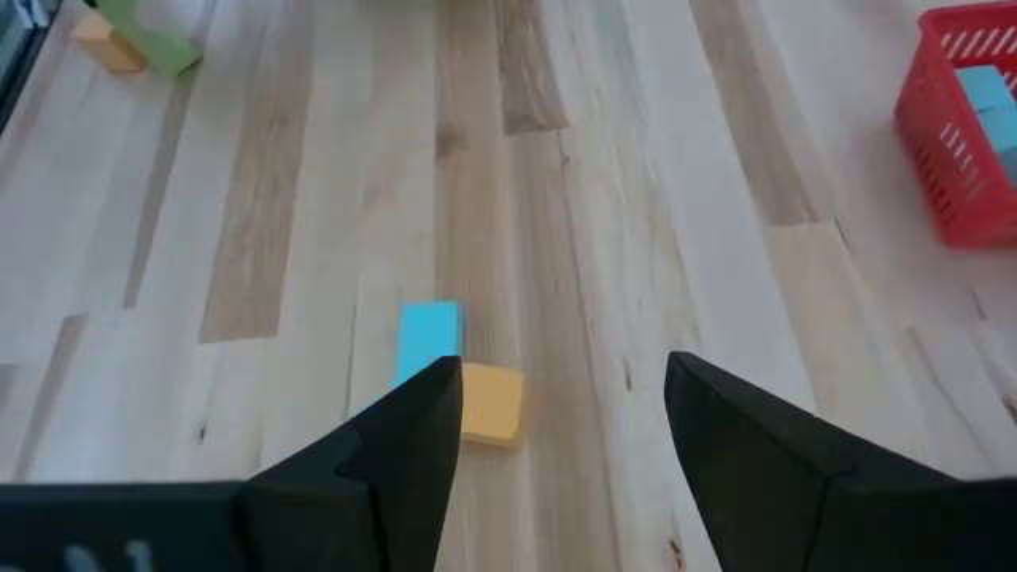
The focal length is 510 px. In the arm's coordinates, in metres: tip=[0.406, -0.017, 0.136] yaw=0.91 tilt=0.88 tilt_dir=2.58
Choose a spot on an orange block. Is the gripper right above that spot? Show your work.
Orange block: at (488, 404)
Spot straight below the gripper: (578, 481)
Offset right in the picture ~ -0.036 m
Offset up in the picture ~ 0.027 m
Picture right, in the arm's axes = (cos(yaw), sin(yaw)) = (cos(0.91), sin(0.91)) = (0.614, 0.790)
Picture up, in the arm's axes = (-sin(yaw), cos(yaw)) = (-0.790, 0.614)
Move = offset right * picture right + offset up * picture up = -0.036 * (0.614, 0.790) + 0.027 * (-0.790, 0.614) = (-0.043, -0.012) m
Target = tip + move = (0.406, -0.017) + (-0.043, -0.012) = (0.363, -0.029) m
Length of the move = sqrt((-0.043)**2 + (-0.012)**2) = 0.045 m
Lined up (within 0.02 m)? 0.045 >= 0.02, so no
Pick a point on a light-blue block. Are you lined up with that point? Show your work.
Light-blue block: at (425, 337)
Spot straight below the gripper: (578, 481)
Offset right in the picture ~ -0.070 m
Offset up in the picture ~ 0.064 m
Picture right, in the arm's axes = (cos(yaw), sin(yaw)) = (cos(0.91), sin(0.91)) = (0.614, 0.790)
Picture up, in the arm's axes = (-sin(yaw), cos(yaw)) = (-0.790, 0.614)
Move = offset right * picture right + offset up * picture up = -0.070 * (0.614, 0.790) + 0.064 * (-0.790, 0.614) = (-0.094, -0.016) m
Target = tip + move = (0.406, -0.017) + (-0.094, -0.016) = (0.312, -0.033) m
Length of the move = sqrt((-0.094)**2 + (-0.016)**2) = 0.095 m
Lined up (within 0.02 m)? 0.095 >= 0.02, so no
